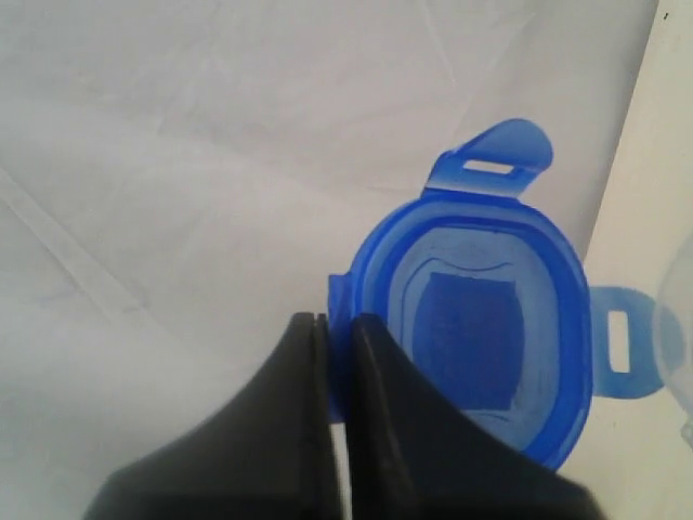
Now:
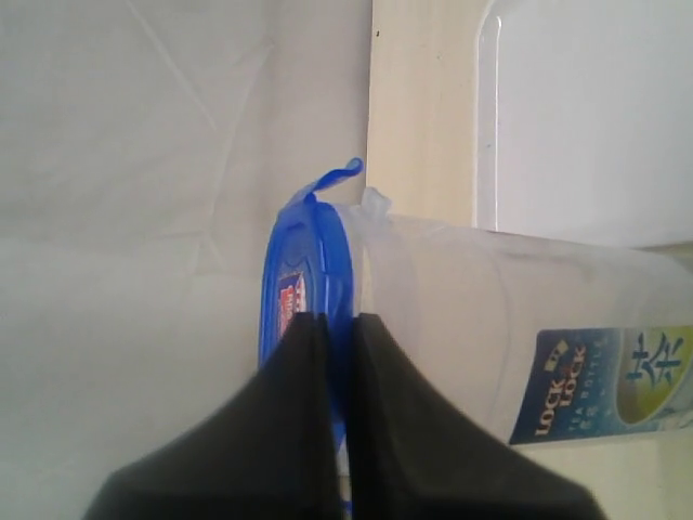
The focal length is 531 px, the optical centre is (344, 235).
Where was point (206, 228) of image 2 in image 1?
[421, 187]
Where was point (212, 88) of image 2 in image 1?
[463, 44]
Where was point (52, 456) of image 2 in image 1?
[232, 366]
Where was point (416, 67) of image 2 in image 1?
out of view
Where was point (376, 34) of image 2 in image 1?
[663, 16]
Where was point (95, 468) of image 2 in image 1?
hidden
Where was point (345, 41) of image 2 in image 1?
[622, 17]
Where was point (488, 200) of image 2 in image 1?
out of view
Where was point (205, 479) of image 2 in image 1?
on the gripper
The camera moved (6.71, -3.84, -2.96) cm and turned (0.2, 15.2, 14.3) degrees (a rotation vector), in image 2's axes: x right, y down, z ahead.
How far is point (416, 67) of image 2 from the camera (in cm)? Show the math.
In image 1: out of view, so can't triangulate
Depth: about 50.9 cm
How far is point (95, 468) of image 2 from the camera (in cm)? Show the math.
In image 1: hidden, so can't triangulate
Depth: about 50.2 cm
